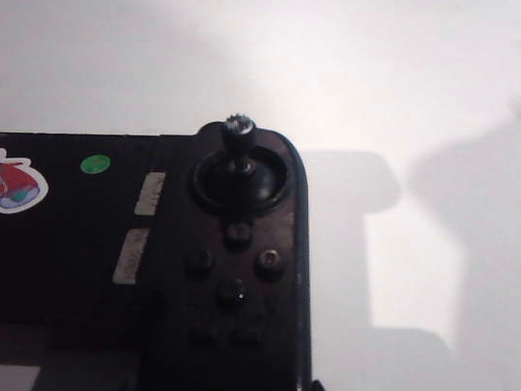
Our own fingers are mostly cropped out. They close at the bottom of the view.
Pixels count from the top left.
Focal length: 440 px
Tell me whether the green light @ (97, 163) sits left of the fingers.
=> Yep
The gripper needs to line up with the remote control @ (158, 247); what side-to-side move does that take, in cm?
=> Left: 1.9 cm
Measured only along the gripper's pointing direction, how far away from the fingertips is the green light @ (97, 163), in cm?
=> 7.6 cm
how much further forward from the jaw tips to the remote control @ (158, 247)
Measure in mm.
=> 31 mm
